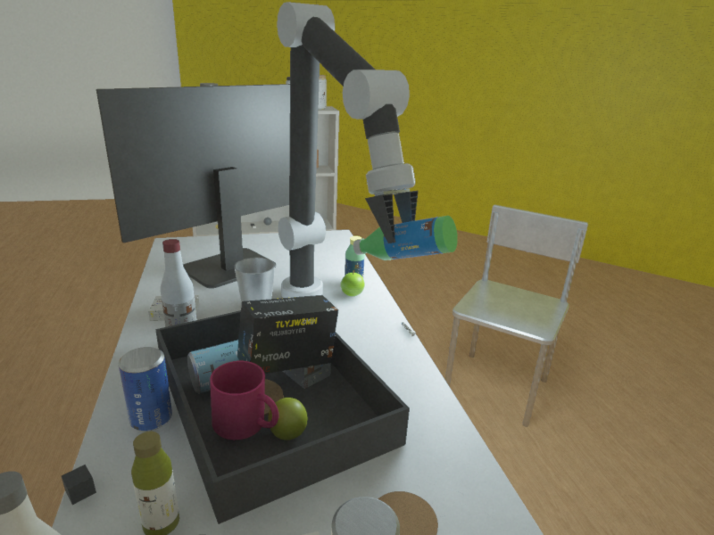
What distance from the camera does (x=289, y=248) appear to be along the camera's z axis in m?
1.132

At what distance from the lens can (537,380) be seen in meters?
2.064

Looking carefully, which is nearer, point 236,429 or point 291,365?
point 236,429

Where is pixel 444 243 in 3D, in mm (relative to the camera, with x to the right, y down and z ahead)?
(143, -38, 792)

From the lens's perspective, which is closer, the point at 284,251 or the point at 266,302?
the point at 266,302

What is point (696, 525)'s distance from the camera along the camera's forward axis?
1749 mm

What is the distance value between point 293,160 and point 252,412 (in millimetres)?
555

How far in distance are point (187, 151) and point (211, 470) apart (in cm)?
78.1

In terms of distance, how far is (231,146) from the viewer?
1.231 meters

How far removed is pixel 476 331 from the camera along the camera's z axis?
2.574 metres

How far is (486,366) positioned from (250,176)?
177.3 cm

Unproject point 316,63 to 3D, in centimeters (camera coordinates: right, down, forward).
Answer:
(-8.1, -40.7, 97.5)

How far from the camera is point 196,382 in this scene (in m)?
0.831

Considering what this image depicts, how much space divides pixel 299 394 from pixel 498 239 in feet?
5.618

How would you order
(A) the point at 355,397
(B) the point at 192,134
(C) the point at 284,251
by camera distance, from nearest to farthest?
1. (A) the point at 355,397
2. (B) the point at 192,134
3. (C) the point at 284,251

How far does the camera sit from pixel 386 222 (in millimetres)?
816

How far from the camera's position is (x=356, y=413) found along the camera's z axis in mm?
837

